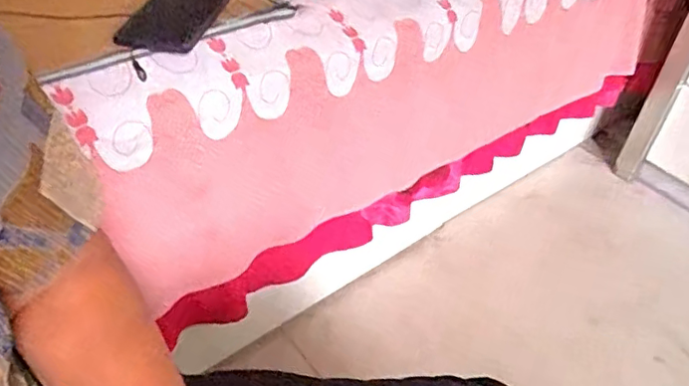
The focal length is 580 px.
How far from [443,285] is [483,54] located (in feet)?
1.24

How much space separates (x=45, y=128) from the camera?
0.29 metres

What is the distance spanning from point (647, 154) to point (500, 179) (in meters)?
0.36

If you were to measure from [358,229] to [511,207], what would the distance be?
42.2 centimetres

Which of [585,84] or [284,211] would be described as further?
[585,84]

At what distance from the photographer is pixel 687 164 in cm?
110.8

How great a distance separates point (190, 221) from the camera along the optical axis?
2.029ft

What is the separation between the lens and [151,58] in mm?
558

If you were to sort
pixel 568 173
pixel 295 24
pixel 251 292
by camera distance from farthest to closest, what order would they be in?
pixel 568 173 > pixel 251 292 > pixel 295 24

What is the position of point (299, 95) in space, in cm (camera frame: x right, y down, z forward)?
(-4.9, -10.6, 63.5)

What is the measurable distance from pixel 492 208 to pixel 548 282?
6.91 inches

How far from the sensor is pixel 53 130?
0.984ft

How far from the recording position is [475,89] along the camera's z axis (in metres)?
0.84

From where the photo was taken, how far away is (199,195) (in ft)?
2.00

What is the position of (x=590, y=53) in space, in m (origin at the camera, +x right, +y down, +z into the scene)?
(0.438, -0.248, 1.031)

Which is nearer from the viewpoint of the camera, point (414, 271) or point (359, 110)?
point (359, 110)

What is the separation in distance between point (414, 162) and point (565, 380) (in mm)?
403

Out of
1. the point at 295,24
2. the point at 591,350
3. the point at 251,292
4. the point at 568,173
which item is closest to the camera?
the point at 295,24

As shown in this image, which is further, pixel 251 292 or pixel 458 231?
pixel 458 231

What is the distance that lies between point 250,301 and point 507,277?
1.512 ft

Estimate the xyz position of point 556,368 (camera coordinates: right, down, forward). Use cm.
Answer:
(32.4, 26.9, 87.5)

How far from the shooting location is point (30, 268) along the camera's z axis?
0.30 meters

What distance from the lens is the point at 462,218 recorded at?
1.04 m
